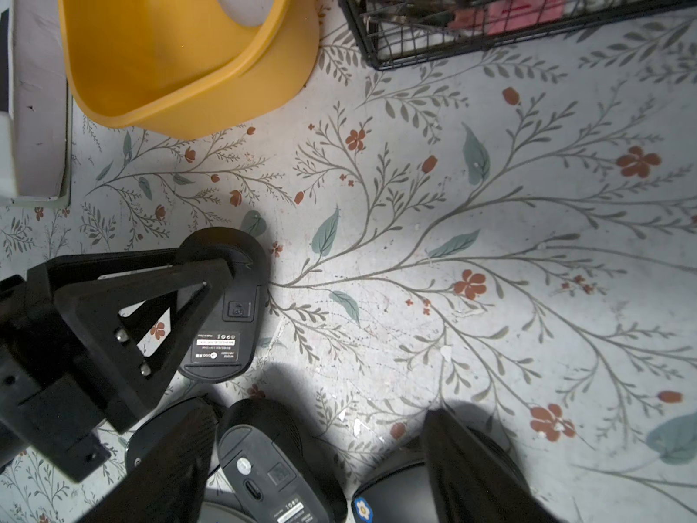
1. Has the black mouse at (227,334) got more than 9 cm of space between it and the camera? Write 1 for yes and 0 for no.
1
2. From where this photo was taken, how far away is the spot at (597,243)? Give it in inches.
approx. 6.3 in
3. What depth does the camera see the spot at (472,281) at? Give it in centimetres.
approx. 17.5 cm
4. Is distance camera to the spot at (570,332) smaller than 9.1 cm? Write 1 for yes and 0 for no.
0
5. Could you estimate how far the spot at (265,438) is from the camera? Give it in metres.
approx. 0.178 m
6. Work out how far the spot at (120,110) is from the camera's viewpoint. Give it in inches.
approx. 7.2 in
